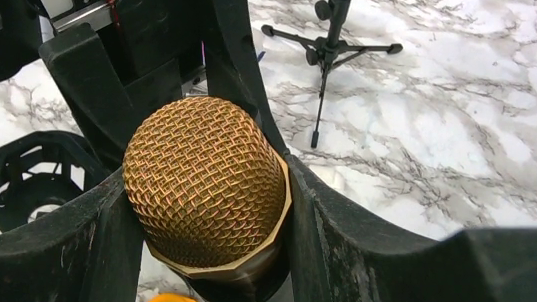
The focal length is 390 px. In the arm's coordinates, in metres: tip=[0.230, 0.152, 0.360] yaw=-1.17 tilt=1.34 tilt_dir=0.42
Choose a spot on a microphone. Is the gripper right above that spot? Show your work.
Microphone: pixel (206, 179)
Spot straight below the gripper: (216, 163)
Gap right in the image: about 0.002 m
Gap up in the image: about -0.018 m
Image right, in the arm's axes = (cos(yaw), sin(yaw)) = (cos(-1.17), sin(-1.17)) = (0.390, -0.921)
Image up, in the arm's axes = (-sin(yaw), cos(yaw)) = (0.921, 0.390)
Move = gap right * image right + gap up * image up = 0.002 * (0.390, -0.921) + (-0.018) * (0.921, 0.390) = (-0.016, -0.009) m
New position = tip + move = (0.230, 0.152) + (-0.016, -0.009) = (0.214, 0.143) m
Distance to move = sqrt((-0.016)^2 + (-0.009)^2) = 0.018 m
Lined up (within 0.02 m)? 0.018 < 0.02, so yes
